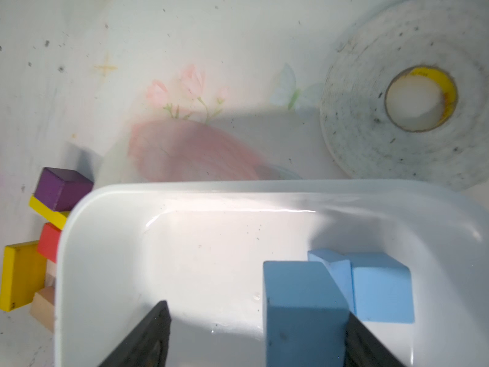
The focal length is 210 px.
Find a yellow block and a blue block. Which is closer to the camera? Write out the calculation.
Yellow block: pixel (25, 263), depth ≈ 20.5 cm
Blue block: pixel (304, 302), depth ≈ 7.1 cm
Compare the depths: 7.1 < 20.5
Closer: blue block
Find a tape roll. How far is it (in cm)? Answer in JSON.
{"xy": [453, 37], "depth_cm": 13.8}
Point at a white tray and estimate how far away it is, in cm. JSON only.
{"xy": [180, 243], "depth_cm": 18.1}
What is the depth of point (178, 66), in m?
0.191
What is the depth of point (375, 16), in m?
0.151
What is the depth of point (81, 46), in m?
0.219
